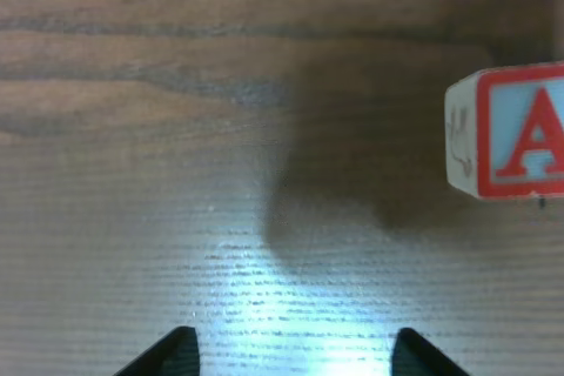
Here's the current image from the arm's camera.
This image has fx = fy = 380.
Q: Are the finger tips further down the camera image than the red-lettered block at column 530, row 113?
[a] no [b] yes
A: b
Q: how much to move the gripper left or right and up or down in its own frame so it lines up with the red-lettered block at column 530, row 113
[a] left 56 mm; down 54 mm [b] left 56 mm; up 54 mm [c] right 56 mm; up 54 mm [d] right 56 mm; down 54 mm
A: c
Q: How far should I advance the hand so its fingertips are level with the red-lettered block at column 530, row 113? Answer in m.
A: 0.017 m
